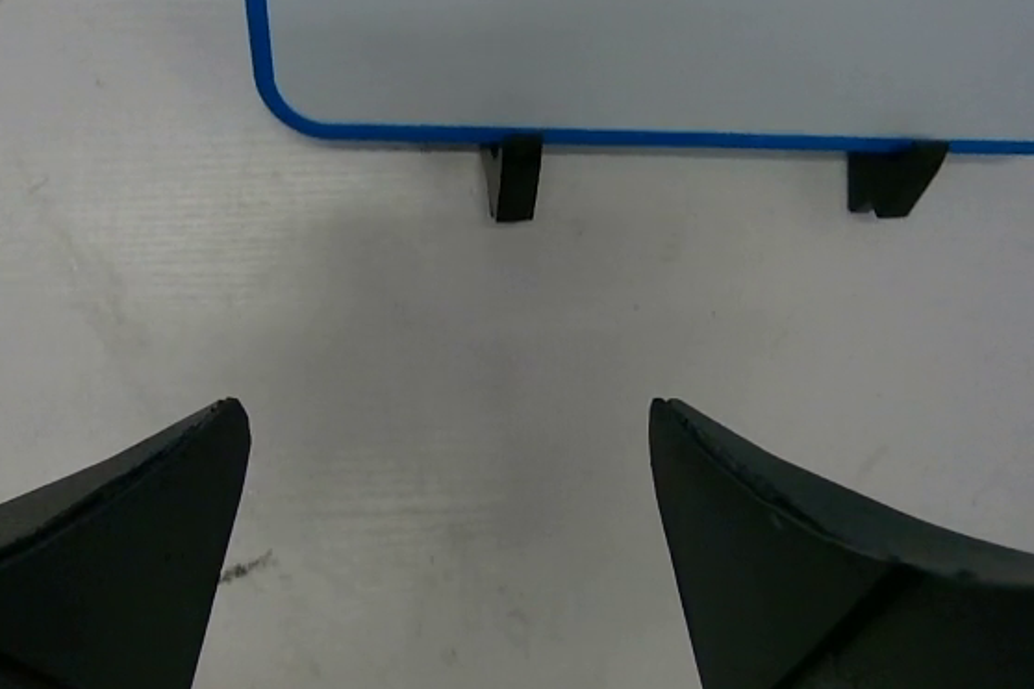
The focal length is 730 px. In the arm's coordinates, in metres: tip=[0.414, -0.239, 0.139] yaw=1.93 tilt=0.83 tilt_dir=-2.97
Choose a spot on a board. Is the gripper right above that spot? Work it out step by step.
Board: at (784, 15)
Spot straight below the gripper: (400, 357)
Gap right in the picture ≈ 0.111 m
Gap up in the picture ≈ 0.109 m
Picture right, in the arm's axes = (cos(yaw), sin(yaw)) = (cos(1.93), sin(1.93)) = (-0.352, 0.936)
Picture up, in the arm's axes = (-sin(yaw), cos(yaw)) = (-0.936, -0.352)
Move = gap right * picture right + gap up * picture up = 0.111 * (-0.352, 0.936) + 0.109 * (-0.936, -0.352) = (-0.141, 0.066) m
Target = tip + move = (0.414, -0.239) + (-0.141, 0.066) = (0.273, -0.173) m
Distance to move = sqrt((-0.141)^2 + 0.066^2) = 0.156 m
Lined up (within 0.02 m)? 0.156 >= 0.02, so no
